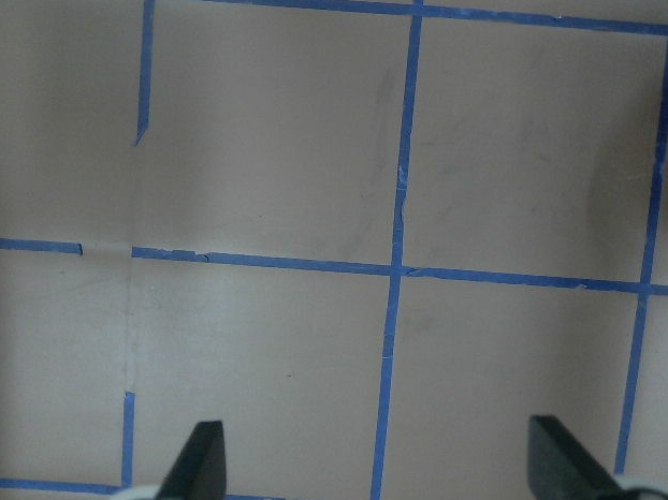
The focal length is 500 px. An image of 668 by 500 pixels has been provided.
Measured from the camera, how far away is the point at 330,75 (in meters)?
0.454

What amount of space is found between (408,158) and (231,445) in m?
0.323

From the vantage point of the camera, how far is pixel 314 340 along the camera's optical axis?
0.475m

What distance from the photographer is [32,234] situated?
0.469m

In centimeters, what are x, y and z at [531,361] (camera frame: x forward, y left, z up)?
(47.5, -18.8, -10.6)

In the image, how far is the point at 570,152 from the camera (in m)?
0.459

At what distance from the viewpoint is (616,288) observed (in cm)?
46.9

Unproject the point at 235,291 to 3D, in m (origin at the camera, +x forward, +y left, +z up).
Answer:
(0.472, 0.093, -0.039)

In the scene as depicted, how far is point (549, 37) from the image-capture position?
1.475 feet

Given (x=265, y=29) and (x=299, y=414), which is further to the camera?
(x=299, y=414)

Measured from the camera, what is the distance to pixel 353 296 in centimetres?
47.1

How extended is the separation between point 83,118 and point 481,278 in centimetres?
39.8

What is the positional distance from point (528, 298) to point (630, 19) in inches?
10.62

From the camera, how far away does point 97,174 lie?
1.520ft

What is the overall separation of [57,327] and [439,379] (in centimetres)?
36.8

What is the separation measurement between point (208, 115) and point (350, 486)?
37.9cm

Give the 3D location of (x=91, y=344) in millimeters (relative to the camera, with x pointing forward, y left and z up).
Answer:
(478, 231, -91)

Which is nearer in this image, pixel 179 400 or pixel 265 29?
pixel 265 29

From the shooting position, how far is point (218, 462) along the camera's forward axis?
5.42 inches

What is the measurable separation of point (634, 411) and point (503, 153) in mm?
280
